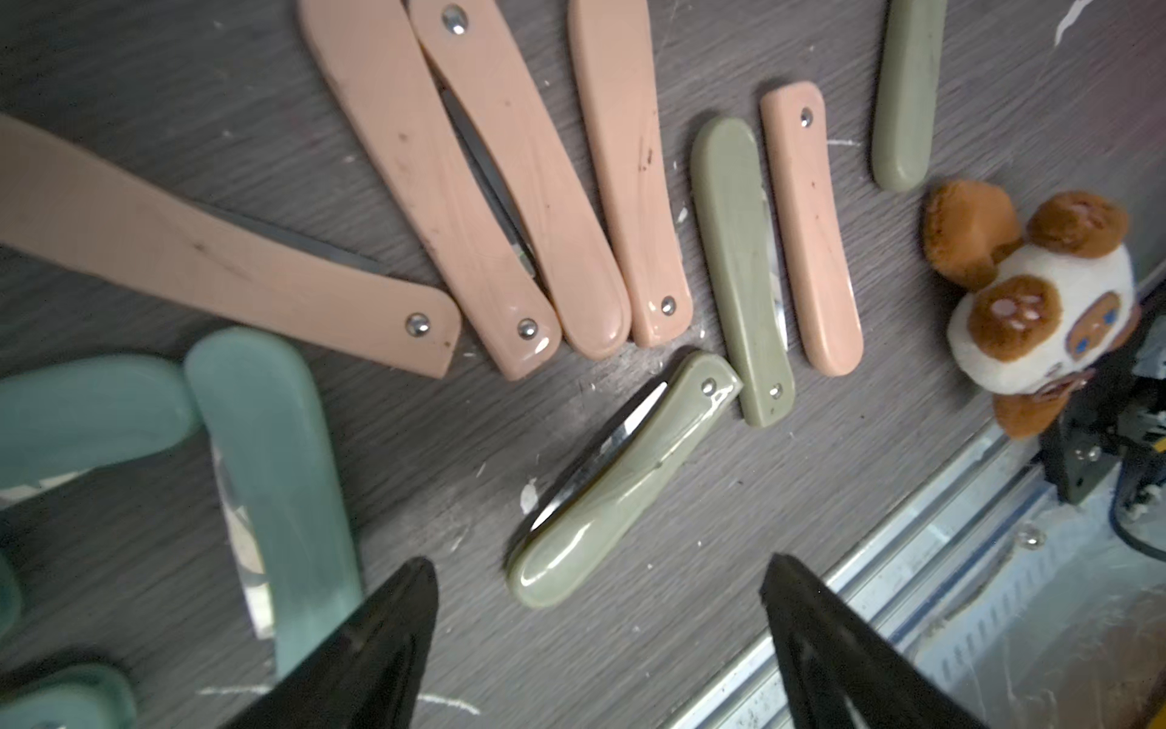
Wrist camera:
<question>Determine the length of the olive knife at pixel (624, 480). (in metres)</question>
<answer>Around 0.097 metres, longest side.</answer>
<question>Looking at the picture, what's the actual width of the olive knife at pixel (624, 480) in metres?</question>
<answer>0.028 metres or so.</answer>
<question>What distance is there between the teal knife at pixel (271, 454) and the olive knife at pixel (624, 480) in metres?</question>
<answer>Straight line: 0.096 metres.</answer>
<question>So how far away from us is the olive knife at pixel (624, 480) in this picture in metres?</question>
<answer>Maybe 0.134 metres.</answer>
